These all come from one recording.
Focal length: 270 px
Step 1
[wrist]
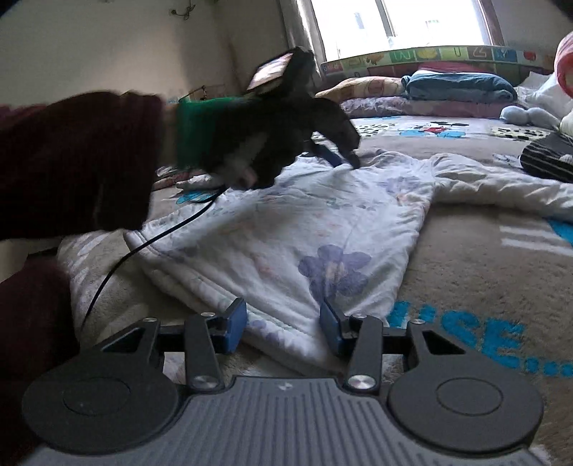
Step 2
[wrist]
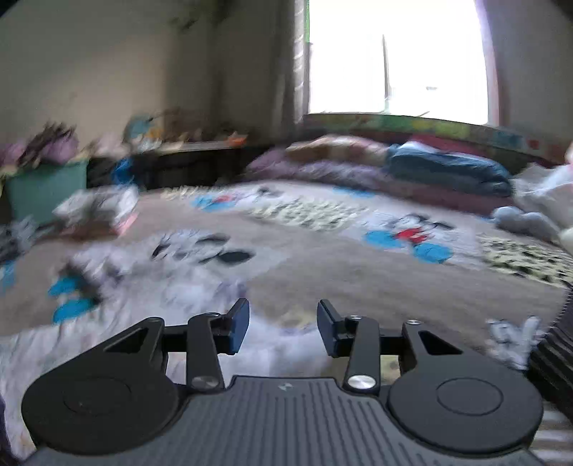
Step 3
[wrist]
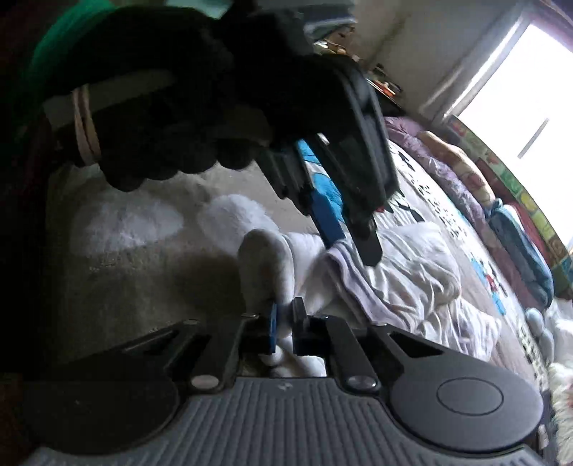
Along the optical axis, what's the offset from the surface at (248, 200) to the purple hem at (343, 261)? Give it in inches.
-1.9
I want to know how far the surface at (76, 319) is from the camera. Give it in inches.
3.9
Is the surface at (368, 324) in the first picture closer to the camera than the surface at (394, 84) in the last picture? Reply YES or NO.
YES
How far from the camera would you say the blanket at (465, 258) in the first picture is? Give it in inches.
6.0
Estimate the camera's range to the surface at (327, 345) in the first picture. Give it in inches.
4.9
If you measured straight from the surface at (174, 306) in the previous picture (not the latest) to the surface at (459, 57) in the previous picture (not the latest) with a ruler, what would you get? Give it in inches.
71.3
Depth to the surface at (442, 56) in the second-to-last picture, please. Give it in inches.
42.8
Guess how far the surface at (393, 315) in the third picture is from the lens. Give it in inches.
6.8
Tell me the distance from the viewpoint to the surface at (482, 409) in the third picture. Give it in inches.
1.4
